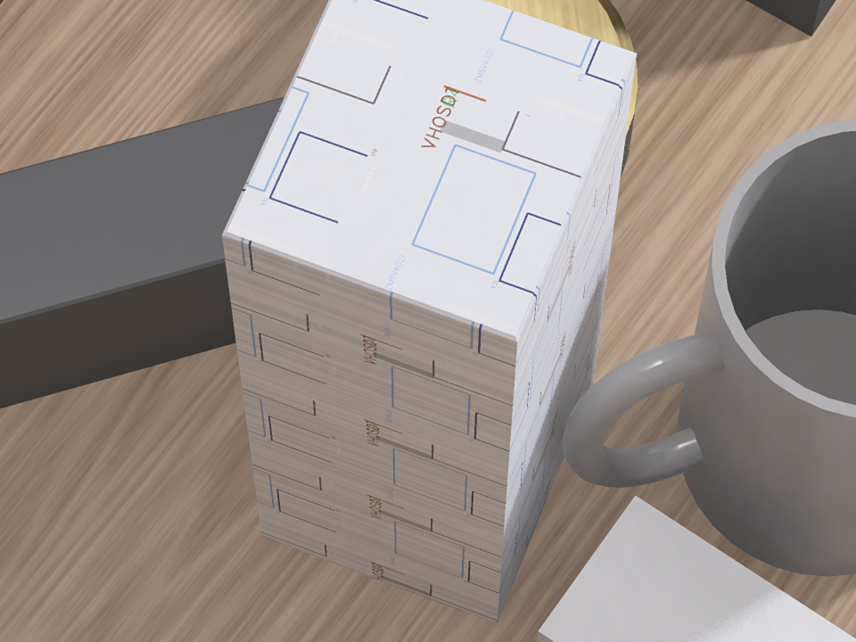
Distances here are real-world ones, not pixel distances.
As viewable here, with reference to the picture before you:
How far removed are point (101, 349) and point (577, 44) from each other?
207 mm

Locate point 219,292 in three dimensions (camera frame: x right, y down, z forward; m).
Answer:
(-0.053, -0.007, 0.858)

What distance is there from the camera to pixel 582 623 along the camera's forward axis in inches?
32.01

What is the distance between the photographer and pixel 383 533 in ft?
2.723

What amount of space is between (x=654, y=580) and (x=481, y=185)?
0.516 ft

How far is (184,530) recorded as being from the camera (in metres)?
0.872

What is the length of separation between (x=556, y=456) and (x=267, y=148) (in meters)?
0.186

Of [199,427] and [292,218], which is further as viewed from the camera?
[199,427]

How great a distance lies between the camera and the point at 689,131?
3.005 ft

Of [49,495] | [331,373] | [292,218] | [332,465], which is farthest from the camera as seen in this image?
[49,495]

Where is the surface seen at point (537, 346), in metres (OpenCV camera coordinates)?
(0.023, 0.005, 0.723)

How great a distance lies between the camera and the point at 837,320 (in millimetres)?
890

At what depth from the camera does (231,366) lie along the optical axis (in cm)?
88.9

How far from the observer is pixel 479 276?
689mm

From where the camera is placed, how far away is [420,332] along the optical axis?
700mm

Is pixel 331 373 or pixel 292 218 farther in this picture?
pixel 331 373

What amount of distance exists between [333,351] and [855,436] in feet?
0.421
